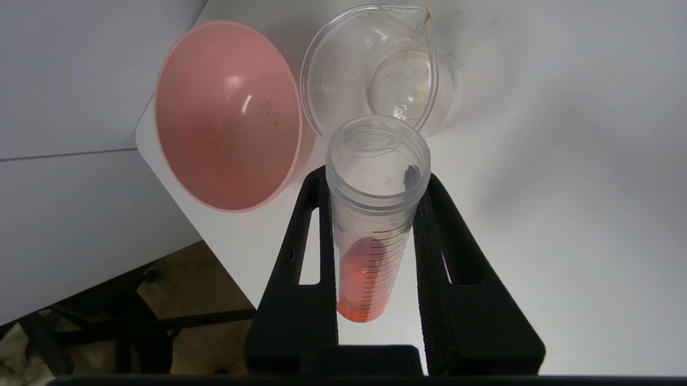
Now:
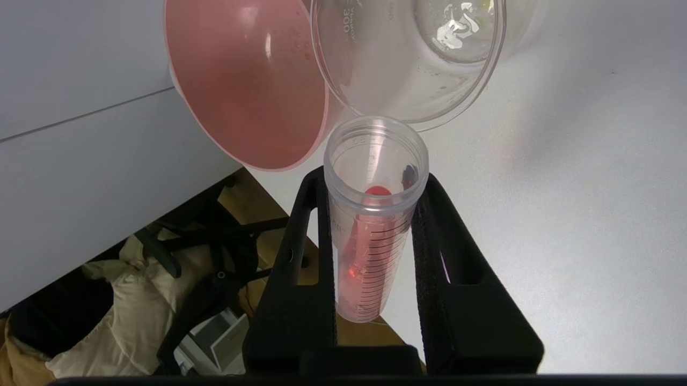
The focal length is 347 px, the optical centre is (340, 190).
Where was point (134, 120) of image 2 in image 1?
[84, 174]
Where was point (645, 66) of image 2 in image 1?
[526, 142]
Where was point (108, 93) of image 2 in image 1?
[70, 140]
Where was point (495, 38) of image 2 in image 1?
[426, 118]
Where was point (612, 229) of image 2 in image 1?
[522, 272]
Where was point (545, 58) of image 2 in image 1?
[462, 134]
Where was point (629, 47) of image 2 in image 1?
[514, 129]
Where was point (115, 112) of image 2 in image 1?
[68, 161]
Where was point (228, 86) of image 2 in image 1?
[200, 141]
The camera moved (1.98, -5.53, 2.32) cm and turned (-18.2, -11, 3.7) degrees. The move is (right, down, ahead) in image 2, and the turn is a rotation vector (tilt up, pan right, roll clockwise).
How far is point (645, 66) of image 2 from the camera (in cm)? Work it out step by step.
Match in image 1: (526, 142)
Lens distortion: small
Corrected for the turn = (526, 142) rotated by (18.2, 11, -3.7) degrees = (645, -16)
Disparity in y = -16 - 66 = -82 px
Pixels from centre = -16 - 190 = -206 px
Depth = (focal length * move down - pixels from centre * move ahead) / disparity = (347 * (-5.53) - (-206) * 2.32) / (-82) = (-1918.91 - (-477.92)) / (-82) = -1440.99 / (-82) = 17.6 cm
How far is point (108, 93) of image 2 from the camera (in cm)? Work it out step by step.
Match in image 1: (70, 140)
Lens distortion: small
Corrected for the turn = (70, 140) rotated by (18.2, 11, -3.7) degrees = (141, 48)
Disparity in y = 48 - 93 = -45 px
Pixels from centre = 48 - 190 = -142 px
Depth = (focal length * move down - pixels from centre * move ahead) / disparity = (347 * (-5.53) - (-142) * 2.32) / (-45) = (-1918.91 - (-329.44)) / (-45) = -1589.47 / (-45) = 35.3 cm
